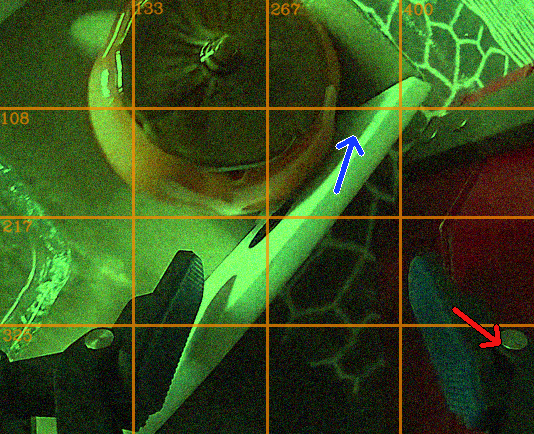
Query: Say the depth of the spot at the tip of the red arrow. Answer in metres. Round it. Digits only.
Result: 0.07
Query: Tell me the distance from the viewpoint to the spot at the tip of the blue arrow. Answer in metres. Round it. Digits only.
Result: 0.14
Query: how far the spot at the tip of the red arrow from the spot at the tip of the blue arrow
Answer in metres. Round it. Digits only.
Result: 0.09
